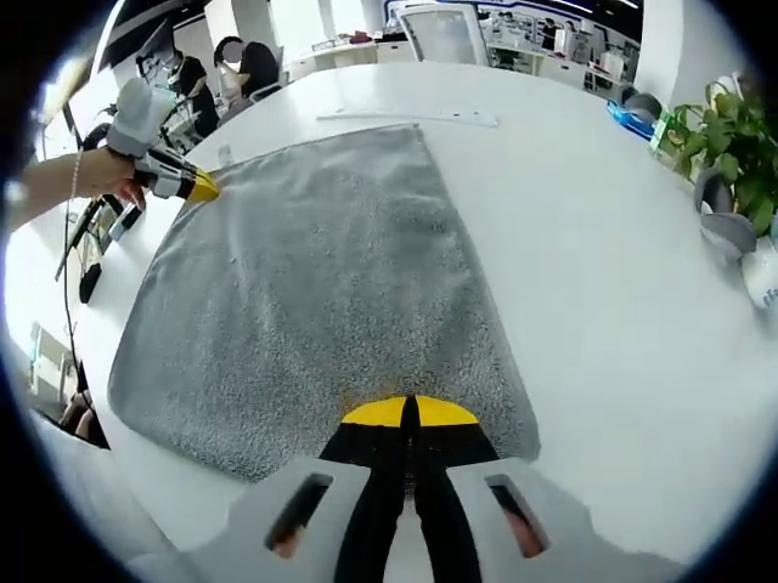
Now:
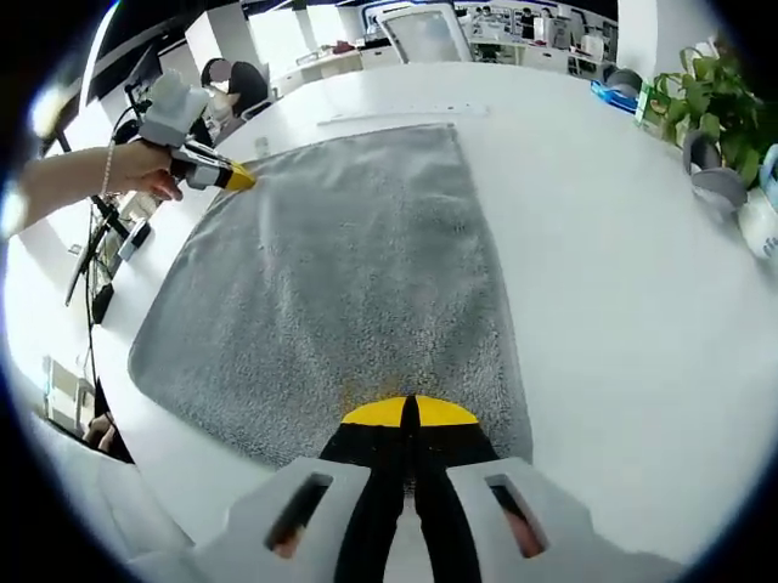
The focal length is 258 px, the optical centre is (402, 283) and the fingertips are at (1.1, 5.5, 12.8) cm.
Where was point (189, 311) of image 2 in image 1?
[164, 333]
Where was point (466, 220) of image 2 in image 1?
[442, 219]
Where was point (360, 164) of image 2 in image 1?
[328, 168]
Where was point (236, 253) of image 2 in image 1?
[207, 267]
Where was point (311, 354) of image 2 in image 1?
[302, 367]
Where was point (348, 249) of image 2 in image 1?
[325, 255]
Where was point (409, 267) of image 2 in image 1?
[390, 269]
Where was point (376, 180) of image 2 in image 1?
[347, 183]
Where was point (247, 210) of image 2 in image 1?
[214, 222]
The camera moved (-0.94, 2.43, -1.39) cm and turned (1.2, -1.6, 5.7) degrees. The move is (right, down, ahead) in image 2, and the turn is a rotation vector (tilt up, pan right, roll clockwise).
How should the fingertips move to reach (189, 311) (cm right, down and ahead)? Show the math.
Match in image 1: (164, 333)
Lens distortion: too large to triangulate
Estimated depth ~ 18.1 cm
Right of the camera ~ -20.3 cm
Down from the camera ~ 2.7 cm
From the fingertips = (right, down, depth) - fingertips = (-20.3, 2.7, 18.1) - (1.1, 5.5, 12.8) = (-21.4, -2.8, 5.3) cm
Between the fingers? no
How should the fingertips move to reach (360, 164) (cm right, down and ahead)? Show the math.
Match in image 1: (328, 168)
Lens distortion: too large to triangulate
Estimated depth ~ 25.1 cm
Right of the camera ~ -4.5 cm
Down from the camera ~ -12.7 cm
From the fingertips = (right, down, depth) - fingertips = (-4.5, -12.7, 25.1) - (1.1, 5.5, 12.8) = (-5.6, -18.2, 12.3) cm
Between the fingers? no
